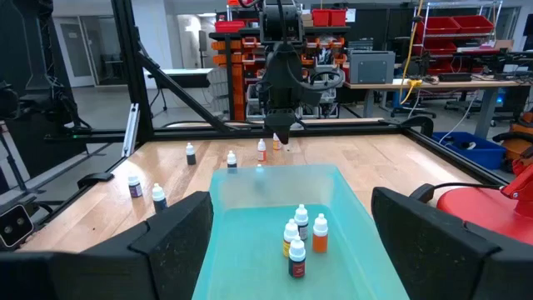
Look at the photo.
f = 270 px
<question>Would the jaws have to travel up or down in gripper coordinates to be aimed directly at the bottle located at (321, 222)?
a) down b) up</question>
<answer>a) down</answer>
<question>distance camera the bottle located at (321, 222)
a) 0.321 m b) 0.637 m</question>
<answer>a) 0.321 m</answer>
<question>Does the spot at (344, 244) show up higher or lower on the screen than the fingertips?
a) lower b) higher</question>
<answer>a) lower</answer>
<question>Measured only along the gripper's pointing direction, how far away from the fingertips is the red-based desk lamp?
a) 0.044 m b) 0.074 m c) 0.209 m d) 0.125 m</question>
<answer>c) 0.209 m</answer>
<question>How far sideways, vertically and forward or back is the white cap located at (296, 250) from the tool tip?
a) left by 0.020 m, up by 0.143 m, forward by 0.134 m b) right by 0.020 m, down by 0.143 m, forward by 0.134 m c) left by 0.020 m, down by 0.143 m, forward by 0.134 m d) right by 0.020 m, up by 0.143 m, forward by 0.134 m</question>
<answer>b) right by 0.020 m, down by 0.143 m, forward by 0.134 m</answer>
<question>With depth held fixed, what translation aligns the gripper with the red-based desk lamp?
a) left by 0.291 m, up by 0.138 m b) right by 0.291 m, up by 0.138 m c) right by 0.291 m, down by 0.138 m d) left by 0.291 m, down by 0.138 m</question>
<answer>c) right by 0.291 m, down by 0.138 m</answer>
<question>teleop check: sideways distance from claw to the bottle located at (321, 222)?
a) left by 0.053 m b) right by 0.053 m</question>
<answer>b) right by 0.053 m</answer>
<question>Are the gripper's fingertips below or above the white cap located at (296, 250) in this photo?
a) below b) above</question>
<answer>b) above</answer>
